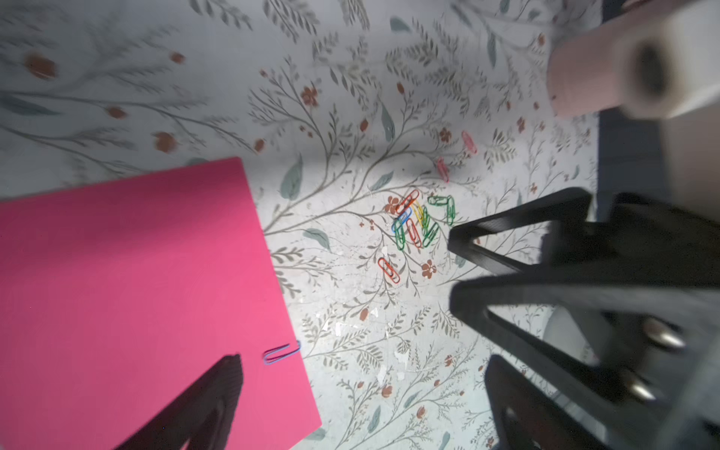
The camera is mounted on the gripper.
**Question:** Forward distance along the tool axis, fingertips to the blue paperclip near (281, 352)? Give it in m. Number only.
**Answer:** 0.068

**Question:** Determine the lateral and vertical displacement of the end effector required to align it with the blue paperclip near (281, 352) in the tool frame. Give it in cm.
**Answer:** 5.9 left, 7.9 down

